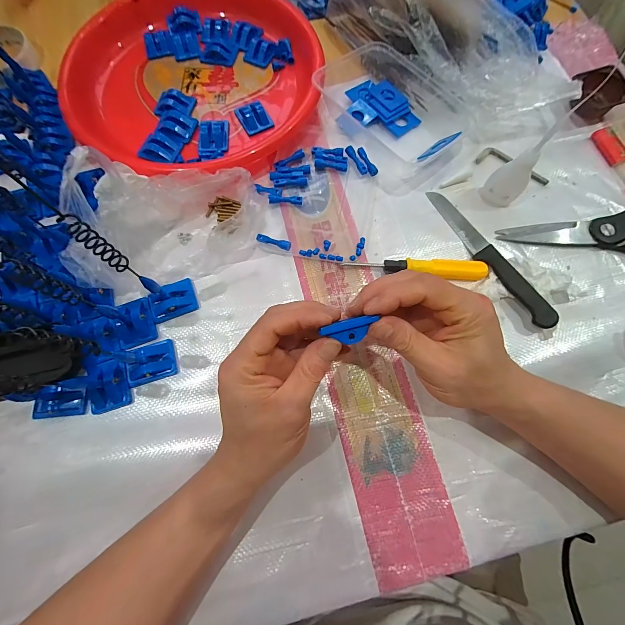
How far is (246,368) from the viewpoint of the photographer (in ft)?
0.679

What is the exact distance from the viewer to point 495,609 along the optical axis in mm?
365

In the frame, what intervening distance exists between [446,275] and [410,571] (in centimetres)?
25.1

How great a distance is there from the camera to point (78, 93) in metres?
0.349

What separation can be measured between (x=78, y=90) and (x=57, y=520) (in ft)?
1.449

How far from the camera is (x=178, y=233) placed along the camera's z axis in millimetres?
330

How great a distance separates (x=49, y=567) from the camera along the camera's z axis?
0.820ft

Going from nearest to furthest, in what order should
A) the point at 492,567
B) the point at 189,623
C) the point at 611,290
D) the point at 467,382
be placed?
1. the point at 467,382
2. the point at 189,623
3. the point at 611,290
4. the point at 492,567

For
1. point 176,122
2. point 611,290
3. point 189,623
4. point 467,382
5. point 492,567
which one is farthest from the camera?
point 492,567

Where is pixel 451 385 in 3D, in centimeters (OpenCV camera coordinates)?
(9.5, 4.9, 21.3)

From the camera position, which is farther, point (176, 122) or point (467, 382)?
point (176, 122)

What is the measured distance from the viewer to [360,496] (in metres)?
0.263

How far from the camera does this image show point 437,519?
0.840ft

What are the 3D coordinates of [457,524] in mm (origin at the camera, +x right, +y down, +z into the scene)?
(117, 170, 255)

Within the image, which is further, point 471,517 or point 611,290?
point 611,290

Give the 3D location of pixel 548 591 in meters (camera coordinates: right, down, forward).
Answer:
(0.663, 0.781, 0.898)

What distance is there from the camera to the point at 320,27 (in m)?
0.414

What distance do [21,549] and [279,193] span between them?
37.9cm

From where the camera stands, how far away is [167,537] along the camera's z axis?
208mm

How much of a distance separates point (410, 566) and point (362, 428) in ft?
0.348

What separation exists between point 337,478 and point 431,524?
0.268 feet

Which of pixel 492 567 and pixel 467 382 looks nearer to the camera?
pixel 467 382

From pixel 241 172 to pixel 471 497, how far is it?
367mm
